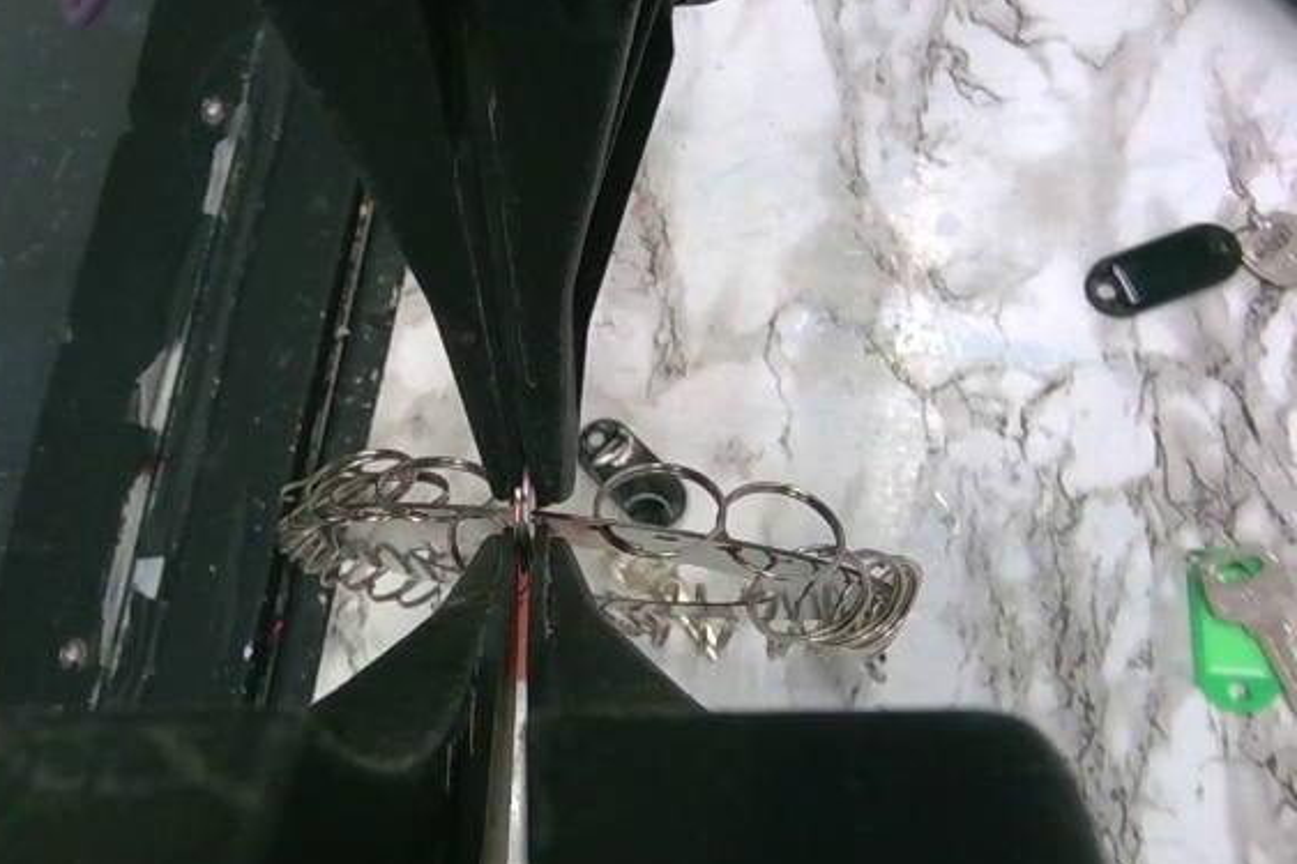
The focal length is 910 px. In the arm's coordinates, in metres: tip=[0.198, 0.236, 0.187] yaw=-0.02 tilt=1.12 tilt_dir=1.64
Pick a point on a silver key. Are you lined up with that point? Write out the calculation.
Silver key: at (1258, 602)
Spot straight below the gripper: (646, 612)
Offset right in the image ≈ 0.189 m
Offset up in the image ≈ -0.002 m
Image right, in the arm's axes = (cos(yaw), sin(yaw)) = (cos(-0.02), sin(-0.02)) = (1.000, -0.020)
Image up, in the arm's axes = (-sin(yaw), cos(yaw)) = (0.020, 1.000)
Move = offset right * image right + offset up * image up = 0.189 * (1.000, -0.020) + (-0.002) * (0.020, 1.000) = (0.189, -0.006) m
Target = tip + move = (0.198, 0.236) + (0.189, -0.006) = (0.387, 0.230) m
Length of the move = sqrt(0.189^2 + (-0.006)^2) = 0.189 m
Lined up (within 0.02 m)? 0.189 >= 0.02, so no
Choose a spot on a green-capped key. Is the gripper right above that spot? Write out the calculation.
Green-capped key: at (1233, 671)
Spot straight below the gripper: (646, 612)
Offset right in the image ≈ 0.180 m
Offset up in the image ≈ -0.023 m
Image right, in the arm's axes = (cos(yaw), sin(yaw)) = (cos(-0.02), sin(-0.02)) = (1.000, -0.020)
Image up, in the arm's axes = (-sin(yaw), cos(yaw)) = (0.020, 1.000)
Move = offset right * image right + offset up * image up = 0.180 * (1.000, -0.020) + (-0.023) * (0.020, 1.000) = (0.180, -0.027) m
Target = tip + move = (0.198, 0.236) + (0.180, -0.027) = (0.378, 0.209) m
Length of the move = sqrt(0.180^2 + (-0.027)^2) = 0.182 m
Lined up (within 0.02 m)? 0.182 >= 0.02, so no
